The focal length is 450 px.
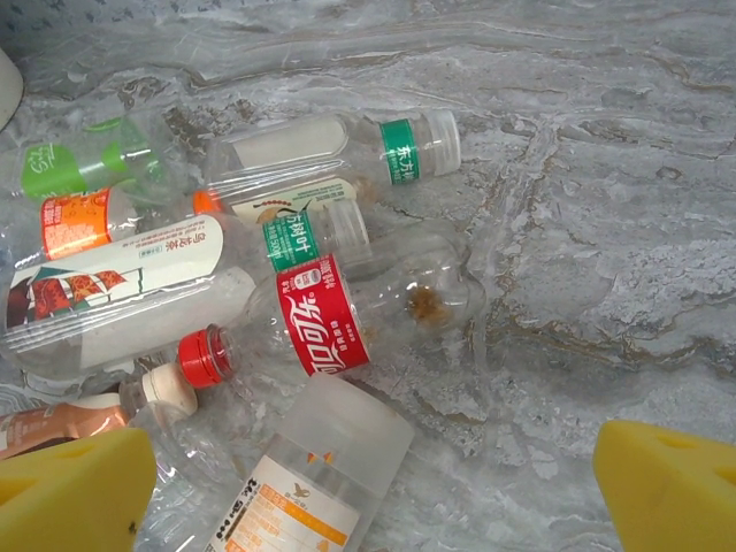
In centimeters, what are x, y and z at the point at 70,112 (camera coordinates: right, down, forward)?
(-29.6, -16.3, 44.0)

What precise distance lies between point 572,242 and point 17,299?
31.6cm

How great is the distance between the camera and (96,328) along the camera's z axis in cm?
23.5

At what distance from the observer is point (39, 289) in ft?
0.776

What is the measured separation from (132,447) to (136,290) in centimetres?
16.6

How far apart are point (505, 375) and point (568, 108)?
0.709 ft

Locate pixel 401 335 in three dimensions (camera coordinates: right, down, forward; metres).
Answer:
(0.017, 0.031, 0.239)

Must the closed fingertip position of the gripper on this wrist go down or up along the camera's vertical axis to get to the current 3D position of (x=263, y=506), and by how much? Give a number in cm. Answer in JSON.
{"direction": "down", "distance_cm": 5.5}

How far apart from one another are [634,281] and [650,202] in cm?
6.1

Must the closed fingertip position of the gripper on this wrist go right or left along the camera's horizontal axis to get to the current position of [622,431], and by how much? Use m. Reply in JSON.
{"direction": "right", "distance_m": 0.047}

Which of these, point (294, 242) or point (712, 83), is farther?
point (712, 83)

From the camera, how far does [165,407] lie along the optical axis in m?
0.232

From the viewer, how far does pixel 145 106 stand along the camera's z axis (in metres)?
0.425

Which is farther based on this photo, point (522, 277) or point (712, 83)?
point (712, 83)

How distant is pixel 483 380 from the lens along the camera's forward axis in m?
0.243

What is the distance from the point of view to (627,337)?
24.2 cm

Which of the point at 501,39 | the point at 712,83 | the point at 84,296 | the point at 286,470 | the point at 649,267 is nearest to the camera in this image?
the point at 286,470

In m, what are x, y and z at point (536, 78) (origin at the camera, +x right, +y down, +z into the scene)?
(0.134, -0.159, 0.357)

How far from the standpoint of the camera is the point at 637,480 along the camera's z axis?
3.13 inches

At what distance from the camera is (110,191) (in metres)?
0.298

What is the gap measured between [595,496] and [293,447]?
0.142 metres

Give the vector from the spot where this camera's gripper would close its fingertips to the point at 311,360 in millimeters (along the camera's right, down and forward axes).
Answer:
(-29, 5, 125)

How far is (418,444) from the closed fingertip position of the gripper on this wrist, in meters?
0.150

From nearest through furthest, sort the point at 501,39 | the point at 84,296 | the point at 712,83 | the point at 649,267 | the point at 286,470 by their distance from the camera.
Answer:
the point at 286,470
the point at 84,296
the point at 649,267
the point at 712,83
the point at 501,39

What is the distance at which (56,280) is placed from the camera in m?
0.238

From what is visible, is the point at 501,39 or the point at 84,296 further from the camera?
the point at 501,39

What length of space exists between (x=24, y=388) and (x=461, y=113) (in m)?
0.362
